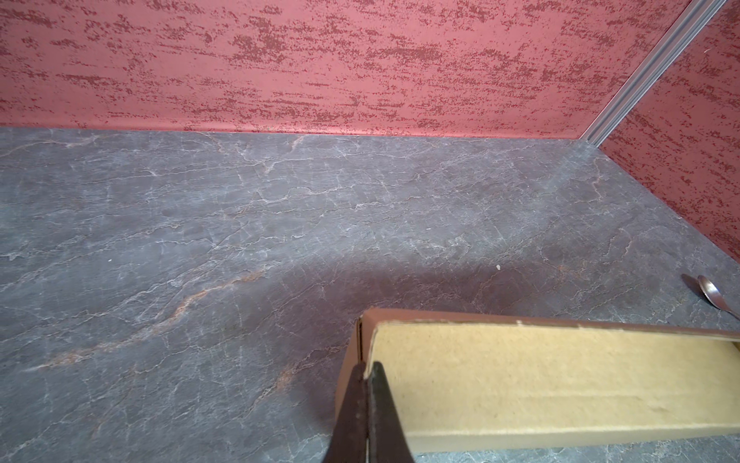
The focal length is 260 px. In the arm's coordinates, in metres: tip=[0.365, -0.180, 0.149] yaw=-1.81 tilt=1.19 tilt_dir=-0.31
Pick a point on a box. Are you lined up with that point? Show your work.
Box: at (497, 381)
Where the gripper would land if lowered vertically: (333, 430)
Error right in the picture ~ 0.054 m
Error up in the picture ~ 0.001 m
Picture right, in the arm's axes = (cos(yaw), sin(yaw)) = (cos(-1.81), sin(-1.81)) = (-0.237, -0.972)
Picture up, in the arm's axes = (-sin(yaw), cos(yaw)) = (0.972, -0.237)
Move = error right * picture right + error up * picture up = 0.054 * (-0.237, -0.972) + 0.001 * (0.972, -0.237) = (-0.012, -0.053) m
New position = tip + move = (0.365, -0.180) + (-0.012, -0.053) = (0.353, -0.233) m
Length of the move = sqrt((-0.012)**2 + (-0.053)**2) = 0.054 m
Lined up (within 0.02 m)? 0.054 >= 0.02, so no
